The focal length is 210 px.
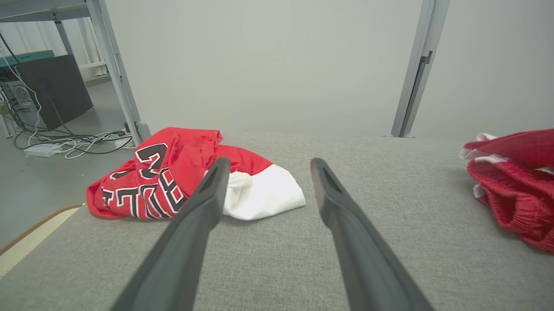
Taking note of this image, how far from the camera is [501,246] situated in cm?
19.4

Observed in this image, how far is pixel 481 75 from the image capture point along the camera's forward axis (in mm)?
575

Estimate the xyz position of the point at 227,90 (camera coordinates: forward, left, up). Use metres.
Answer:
(0.735, 0.170, 0.206)

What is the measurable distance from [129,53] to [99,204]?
2.269 ft

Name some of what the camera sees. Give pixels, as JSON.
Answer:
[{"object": "shorts", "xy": [515, 182]}]

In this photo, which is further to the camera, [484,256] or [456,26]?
[456,26]

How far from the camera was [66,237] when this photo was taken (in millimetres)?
240

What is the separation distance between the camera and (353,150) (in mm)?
372

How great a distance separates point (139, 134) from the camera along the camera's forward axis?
3.188 ft

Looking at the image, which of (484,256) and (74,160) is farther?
(74,160)

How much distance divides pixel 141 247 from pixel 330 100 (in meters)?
0.622

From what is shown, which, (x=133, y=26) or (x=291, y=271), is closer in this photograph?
(x=291, y=271)

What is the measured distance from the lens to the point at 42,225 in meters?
0.525

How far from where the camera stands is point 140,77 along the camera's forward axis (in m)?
0.770

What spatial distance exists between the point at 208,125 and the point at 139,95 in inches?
11.56

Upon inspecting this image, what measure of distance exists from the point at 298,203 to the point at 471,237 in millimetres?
177

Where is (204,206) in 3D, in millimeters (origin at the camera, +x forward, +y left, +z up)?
(74, 25, -20)

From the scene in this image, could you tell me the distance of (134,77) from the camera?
0.772m
